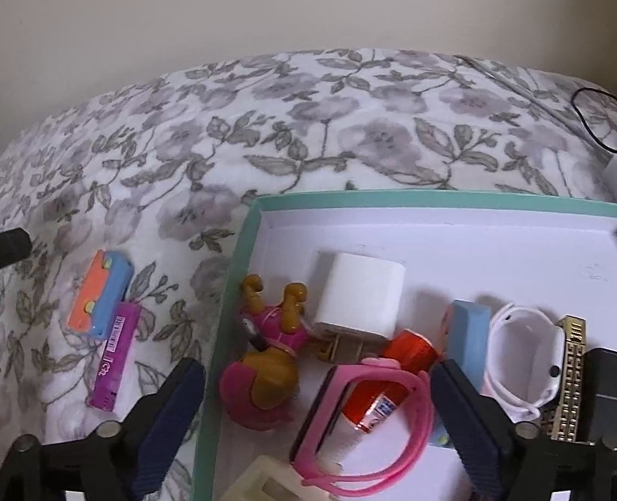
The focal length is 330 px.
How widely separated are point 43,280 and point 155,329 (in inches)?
6.88

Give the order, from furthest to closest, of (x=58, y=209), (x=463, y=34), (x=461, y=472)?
1. (x=463, y=34)
2. (x=58, y=209)
3. (x=461, y=472)

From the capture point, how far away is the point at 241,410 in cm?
13.5

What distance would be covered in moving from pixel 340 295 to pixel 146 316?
0.469ft

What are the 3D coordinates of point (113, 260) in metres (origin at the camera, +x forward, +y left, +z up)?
(0.226, 0.151, -0.006)

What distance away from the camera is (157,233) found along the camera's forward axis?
25.7 centimetres

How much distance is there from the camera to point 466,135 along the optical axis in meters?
0.258

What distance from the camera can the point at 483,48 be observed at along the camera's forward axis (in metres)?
0.350

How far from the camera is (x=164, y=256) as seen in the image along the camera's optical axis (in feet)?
0.792

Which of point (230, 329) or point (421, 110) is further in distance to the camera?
point (421, 110)

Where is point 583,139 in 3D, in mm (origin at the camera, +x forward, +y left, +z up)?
(240, -280, 120)

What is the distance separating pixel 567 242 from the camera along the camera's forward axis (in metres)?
0.184

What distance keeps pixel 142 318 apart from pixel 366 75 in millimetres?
335

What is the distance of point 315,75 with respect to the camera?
35.5 centimetres

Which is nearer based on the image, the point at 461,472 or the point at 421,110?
the point at 461,472

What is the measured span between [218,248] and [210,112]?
19.9cm

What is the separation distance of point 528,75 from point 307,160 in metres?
0.325

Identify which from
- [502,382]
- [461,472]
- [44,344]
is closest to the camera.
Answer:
[461,472]

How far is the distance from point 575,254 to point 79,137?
634 millimetres

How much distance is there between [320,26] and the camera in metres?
0.384

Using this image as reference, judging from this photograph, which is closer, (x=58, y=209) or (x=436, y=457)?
(x=436, y=457)

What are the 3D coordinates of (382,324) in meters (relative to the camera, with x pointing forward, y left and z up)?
(0.155, -0.036, -0.036)

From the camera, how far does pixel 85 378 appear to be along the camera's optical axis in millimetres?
194
